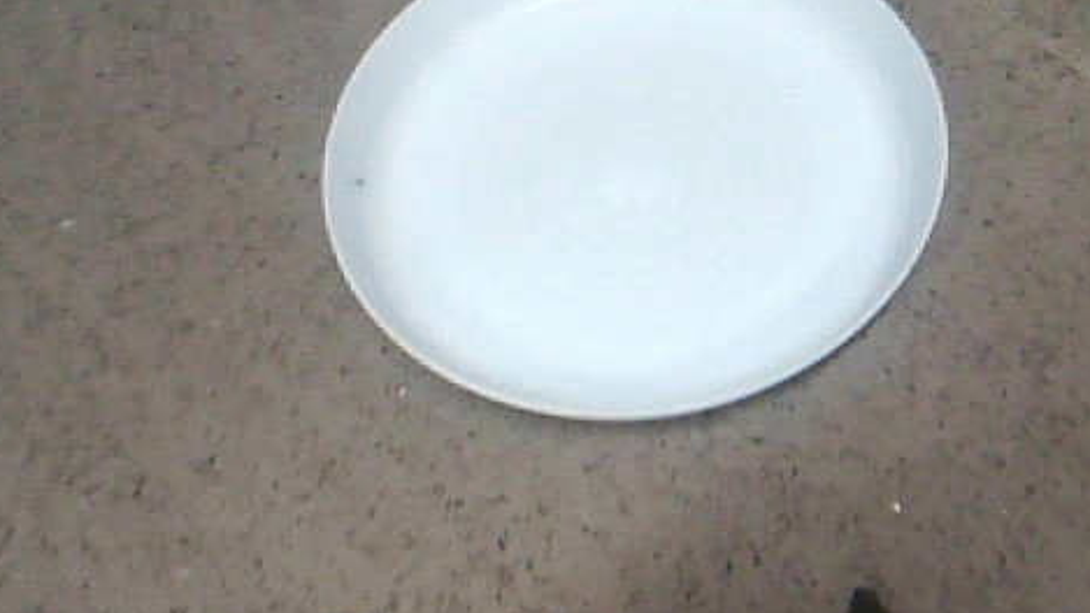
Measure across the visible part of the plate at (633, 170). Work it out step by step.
Physical size ≈ 18.3 cm
Edge pixels: (324, 178), (944, 178)
Apparent size = 944 - 324 = 620 px
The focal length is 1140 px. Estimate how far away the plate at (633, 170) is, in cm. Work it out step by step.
Distance from the camera = focal length * physical size / apparent size = 1140 * 18.3 / 620 = 33.6 cm
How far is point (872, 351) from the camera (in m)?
0.32
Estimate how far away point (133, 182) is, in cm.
37.7
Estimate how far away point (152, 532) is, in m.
0.32
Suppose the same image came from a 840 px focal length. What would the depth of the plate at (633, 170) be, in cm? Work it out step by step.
Distance from the camera = focal length * physical size / apparent size = 840 * 18.3 / 620 = 24.8 cm
